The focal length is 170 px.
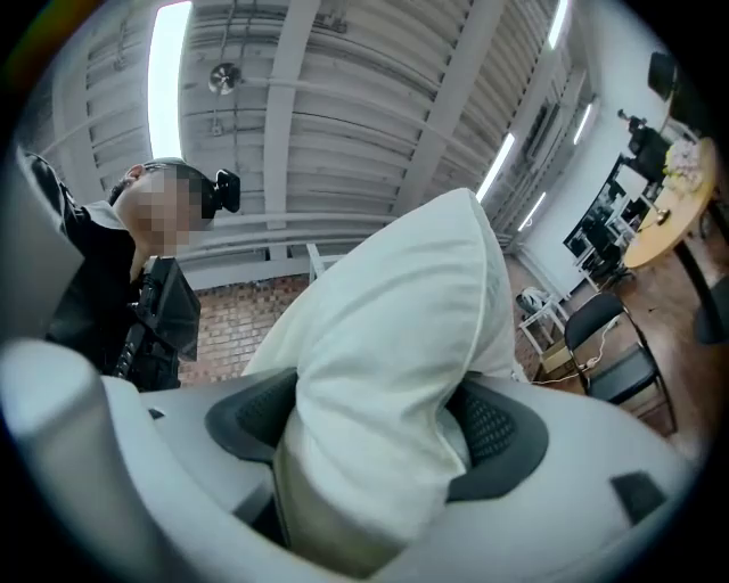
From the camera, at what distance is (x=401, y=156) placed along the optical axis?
1.82 m

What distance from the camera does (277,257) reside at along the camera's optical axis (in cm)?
176.1

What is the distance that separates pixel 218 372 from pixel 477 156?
13.816 ft

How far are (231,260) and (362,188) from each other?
6.186ft

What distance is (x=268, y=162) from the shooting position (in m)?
1.05

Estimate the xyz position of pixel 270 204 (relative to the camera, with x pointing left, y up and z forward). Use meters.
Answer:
(0.830, 0.733, 1.317)

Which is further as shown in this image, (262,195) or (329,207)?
(329,207)

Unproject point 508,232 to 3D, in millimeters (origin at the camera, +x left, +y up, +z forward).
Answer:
(-3753, 1434, 3619)

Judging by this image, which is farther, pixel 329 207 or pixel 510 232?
pixel 510 232

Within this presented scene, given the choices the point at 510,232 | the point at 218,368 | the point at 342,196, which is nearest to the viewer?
the point at 218,368

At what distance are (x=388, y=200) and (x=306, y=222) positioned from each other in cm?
119.9

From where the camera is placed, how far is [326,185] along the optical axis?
1.77 meters

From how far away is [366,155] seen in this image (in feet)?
5.46

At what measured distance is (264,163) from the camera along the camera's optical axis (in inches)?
41.35

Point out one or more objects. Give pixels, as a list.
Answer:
- cushion (387, 377)

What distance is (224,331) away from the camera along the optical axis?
113.0cm

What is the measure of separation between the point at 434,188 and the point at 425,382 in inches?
119.15

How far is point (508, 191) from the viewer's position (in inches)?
117.40
